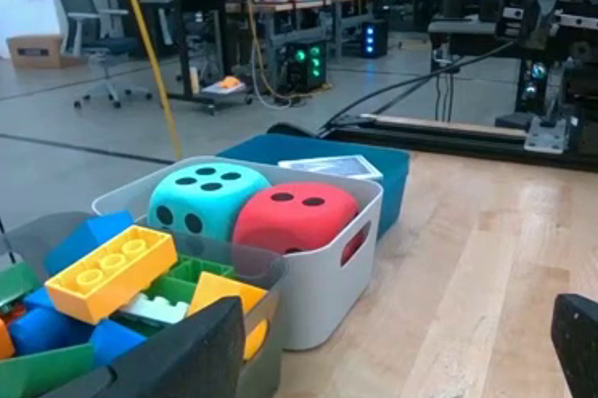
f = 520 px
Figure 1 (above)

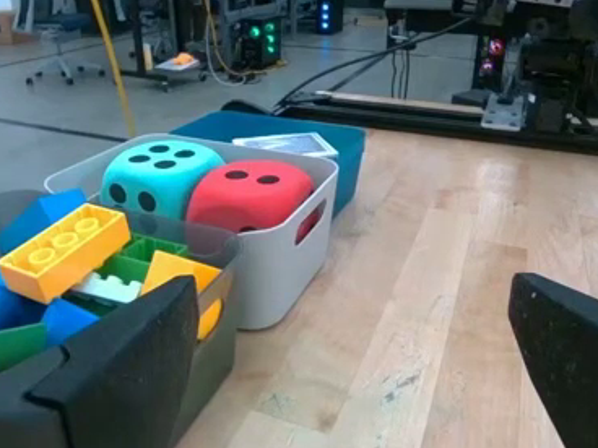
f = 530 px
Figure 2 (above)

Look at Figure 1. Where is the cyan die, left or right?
Left
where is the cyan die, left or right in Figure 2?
Left
